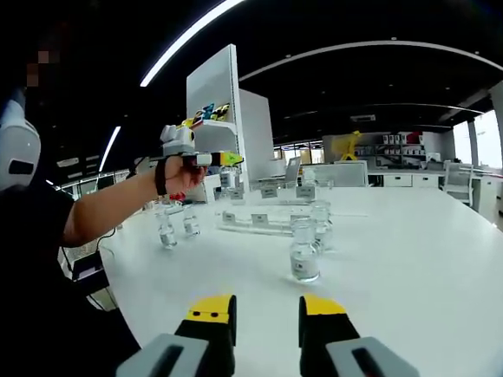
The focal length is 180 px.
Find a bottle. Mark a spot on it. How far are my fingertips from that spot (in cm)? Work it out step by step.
Where the fingertips would meet: at (285, 282), depth ≈ 12.8 cm
Bottle: at (303, 255), depth ≈ 24.0 cm
Forward = object depth - fingertip depth = 24.0 - 12.8 = 11.2 cm
Right of the fingertips ≈ 3.5 cm
Down from the fingertips ≈ 0.8 cm
Total distance = sqrt(forward^2 + right^2 + down^2) = sqrt(11.2^2 + 3.5^2 + 0.8^2) = 11.8 cm
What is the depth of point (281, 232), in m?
0.455
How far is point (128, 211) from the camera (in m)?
0.309
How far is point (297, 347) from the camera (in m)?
0.141
